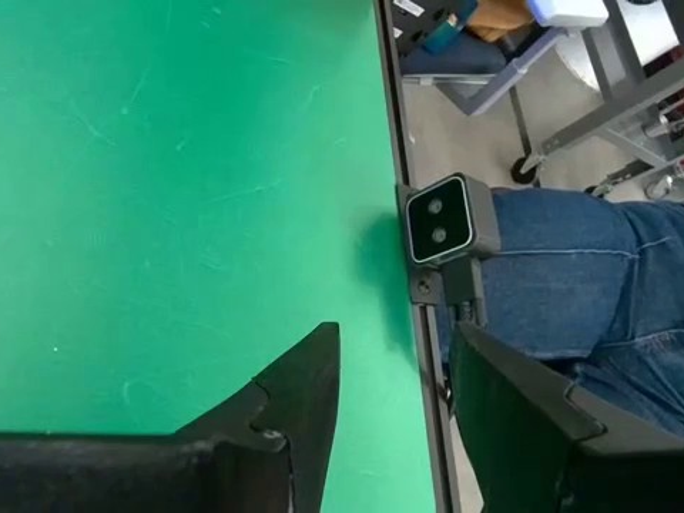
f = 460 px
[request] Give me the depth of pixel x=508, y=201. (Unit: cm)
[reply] Roughly 52.5 cm.
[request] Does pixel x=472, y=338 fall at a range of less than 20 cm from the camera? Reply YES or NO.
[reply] YES
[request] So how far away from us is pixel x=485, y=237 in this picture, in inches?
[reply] 9.9 in, roughly.
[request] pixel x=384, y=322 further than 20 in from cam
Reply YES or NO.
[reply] NO
